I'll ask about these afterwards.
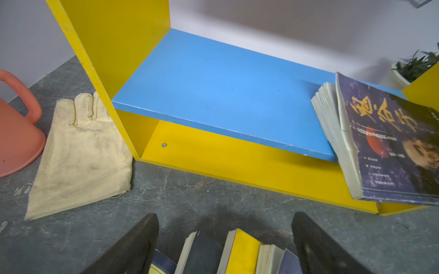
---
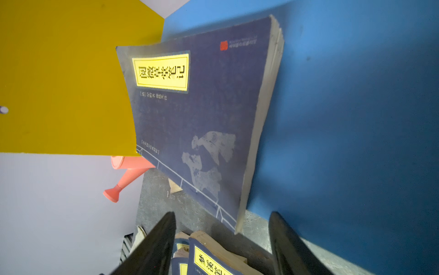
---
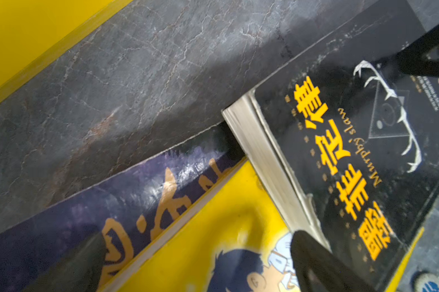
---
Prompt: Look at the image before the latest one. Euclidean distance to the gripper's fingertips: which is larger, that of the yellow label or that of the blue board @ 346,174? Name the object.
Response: yellow label

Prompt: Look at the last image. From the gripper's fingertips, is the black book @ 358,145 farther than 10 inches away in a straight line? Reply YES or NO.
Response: NO

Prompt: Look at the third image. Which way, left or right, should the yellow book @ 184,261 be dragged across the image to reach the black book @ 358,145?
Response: right

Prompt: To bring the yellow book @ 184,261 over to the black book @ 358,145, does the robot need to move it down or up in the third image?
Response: up

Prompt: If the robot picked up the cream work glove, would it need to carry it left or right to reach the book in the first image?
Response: right

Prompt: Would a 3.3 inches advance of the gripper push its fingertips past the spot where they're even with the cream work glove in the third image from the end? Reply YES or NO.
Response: NO

